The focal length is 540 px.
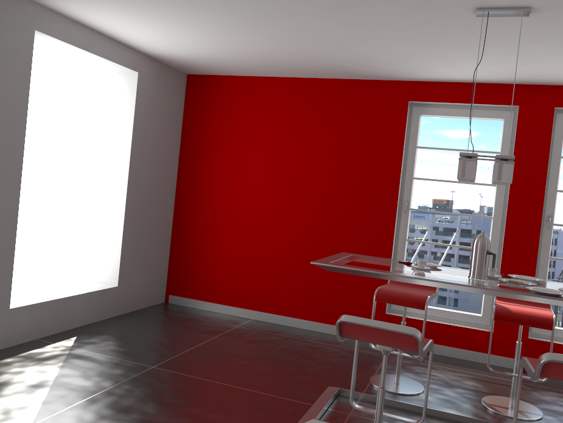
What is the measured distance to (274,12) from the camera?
3.67 m

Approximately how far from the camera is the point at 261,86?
5.79 metres

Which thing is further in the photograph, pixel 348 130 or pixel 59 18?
pixel 348 130

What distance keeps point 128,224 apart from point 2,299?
60.9 inches

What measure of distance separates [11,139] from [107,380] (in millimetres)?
1862

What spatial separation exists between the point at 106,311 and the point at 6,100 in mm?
2216

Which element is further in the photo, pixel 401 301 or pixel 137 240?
pixel 137 240

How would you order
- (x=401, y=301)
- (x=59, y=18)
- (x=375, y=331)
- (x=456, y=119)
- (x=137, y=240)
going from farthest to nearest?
(x=137, y=240) > (x=456, y=119) > (x=59, y=18) > (x=401, y=301) > (x=375, y=331)

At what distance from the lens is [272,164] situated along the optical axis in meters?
5.75

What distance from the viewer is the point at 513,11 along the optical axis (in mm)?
3135

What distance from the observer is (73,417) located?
10.1 ft

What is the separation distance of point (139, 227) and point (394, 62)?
2.98 meters

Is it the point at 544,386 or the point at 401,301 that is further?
the point at 544,386

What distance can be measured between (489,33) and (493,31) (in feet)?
0.13

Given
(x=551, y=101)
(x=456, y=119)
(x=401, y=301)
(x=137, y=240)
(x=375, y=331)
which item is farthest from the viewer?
(x=137, y=240)

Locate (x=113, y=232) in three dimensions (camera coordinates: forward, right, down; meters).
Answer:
(5.36, -1.66, 0.21)

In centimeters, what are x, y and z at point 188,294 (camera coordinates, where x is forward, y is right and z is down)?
(609, -105, 93)

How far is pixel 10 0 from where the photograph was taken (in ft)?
12.5

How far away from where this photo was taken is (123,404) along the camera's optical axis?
3.33 metres

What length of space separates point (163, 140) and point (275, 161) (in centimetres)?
123

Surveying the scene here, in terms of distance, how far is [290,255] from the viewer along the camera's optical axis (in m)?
5.68

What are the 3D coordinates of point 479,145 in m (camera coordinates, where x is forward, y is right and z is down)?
(5.15, 1.91, -0.63)

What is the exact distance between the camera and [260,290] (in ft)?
19.0
